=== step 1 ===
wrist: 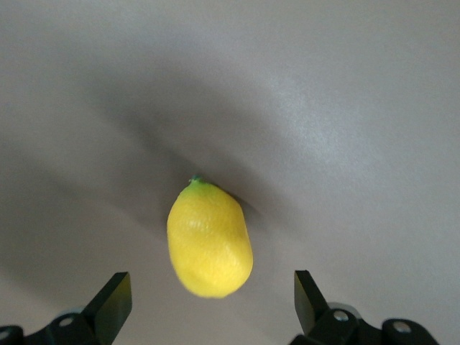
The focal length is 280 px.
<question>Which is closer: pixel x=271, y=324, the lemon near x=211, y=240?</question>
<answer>the lemon near x=211, y=240</answer>
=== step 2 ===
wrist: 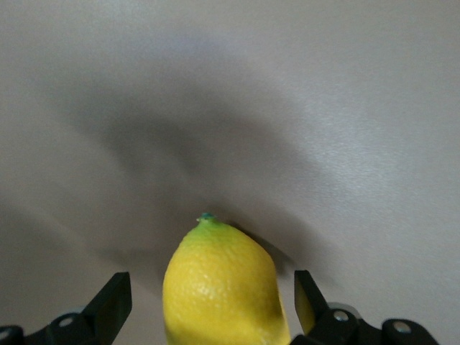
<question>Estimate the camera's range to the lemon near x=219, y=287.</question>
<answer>approx. 120 millimetres</answer>
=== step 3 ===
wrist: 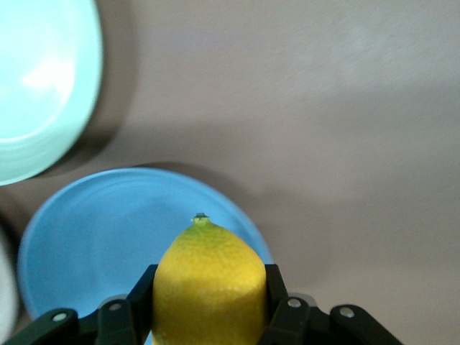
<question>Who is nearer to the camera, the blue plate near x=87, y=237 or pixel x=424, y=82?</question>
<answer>pixel x=424, y=82</answer>
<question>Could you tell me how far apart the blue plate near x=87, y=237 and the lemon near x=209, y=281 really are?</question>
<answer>approx. 161 millimetres</answer>
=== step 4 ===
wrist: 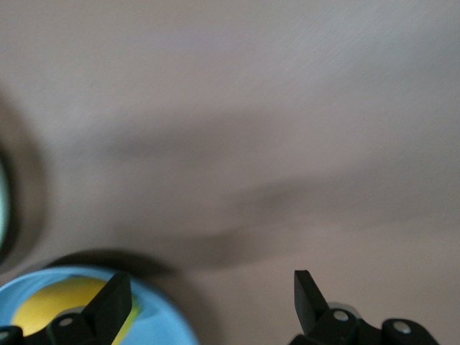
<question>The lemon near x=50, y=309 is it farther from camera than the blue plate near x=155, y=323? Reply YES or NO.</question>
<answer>NO</answer>
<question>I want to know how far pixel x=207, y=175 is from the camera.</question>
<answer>approx. 220 millimetres</answer>
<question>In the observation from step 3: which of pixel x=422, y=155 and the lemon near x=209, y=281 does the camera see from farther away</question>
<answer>pixel x=422, y=155</answer>
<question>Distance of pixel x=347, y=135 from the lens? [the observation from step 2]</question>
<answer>approx. 150 millimetres</answer>
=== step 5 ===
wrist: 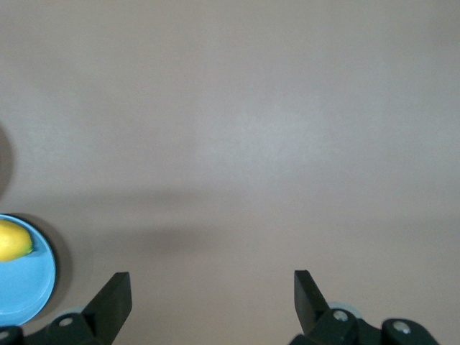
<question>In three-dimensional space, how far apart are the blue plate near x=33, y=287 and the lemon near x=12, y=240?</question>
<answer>approx. 100 millimetres</answer>
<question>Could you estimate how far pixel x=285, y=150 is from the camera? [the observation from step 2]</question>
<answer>approx. 154 millimetres</answer>
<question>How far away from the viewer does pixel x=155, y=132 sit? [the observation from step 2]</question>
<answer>approx. 160 millimetres</answer>
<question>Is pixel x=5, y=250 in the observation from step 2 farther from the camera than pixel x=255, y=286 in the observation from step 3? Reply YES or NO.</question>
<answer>YES</answer>
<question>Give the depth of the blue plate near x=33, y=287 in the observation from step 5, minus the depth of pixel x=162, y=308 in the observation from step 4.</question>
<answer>243 millimetres</answer>
